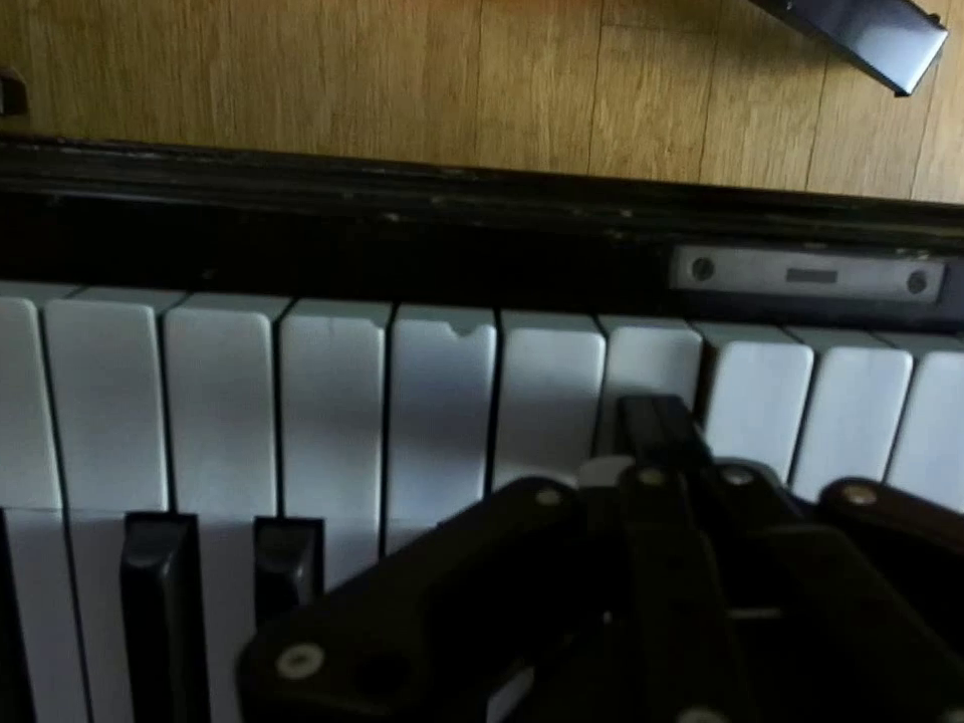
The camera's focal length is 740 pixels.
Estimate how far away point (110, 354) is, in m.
0.153
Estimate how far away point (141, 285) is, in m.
0.169
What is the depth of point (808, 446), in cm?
17.2
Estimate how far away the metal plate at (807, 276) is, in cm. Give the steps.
Actual size ≈ 6.9 cm
Edges: (672, 266), (941, 283)
Size in pixels = √((941 - 672)² + (283 - 266)²) = 270 px
Distance = focal length × actual size / size in pixels = 740 × 6.9 / 270 = 18.9 cm
